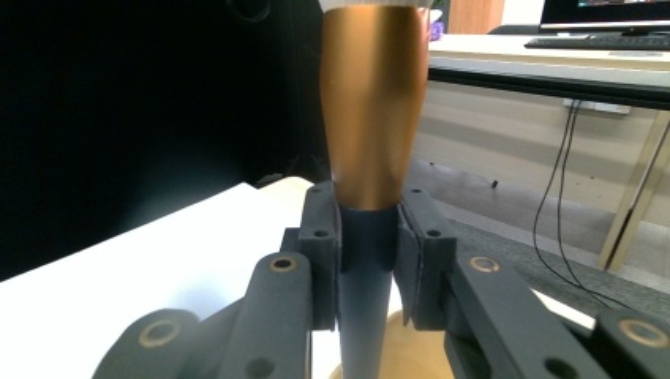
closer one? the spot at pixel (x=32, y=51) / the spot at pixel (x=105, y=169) The spot at pixel (x=32, y=51) is closest.
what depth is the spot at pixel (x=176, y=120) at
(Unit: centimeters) Maybe 101.9 cm.
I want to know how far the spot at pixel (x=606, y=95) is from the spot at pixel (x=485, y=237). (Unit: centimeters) roughly 83.6 cm
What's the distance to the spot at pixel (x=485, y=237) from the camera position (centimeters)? About 146.8 cm.
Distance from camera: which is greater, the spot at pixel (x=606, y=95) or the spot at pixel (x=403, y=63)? The spot at pixel (x=606, y=95) is farther.
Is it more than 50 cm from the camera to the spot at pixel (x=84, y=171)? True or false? True.
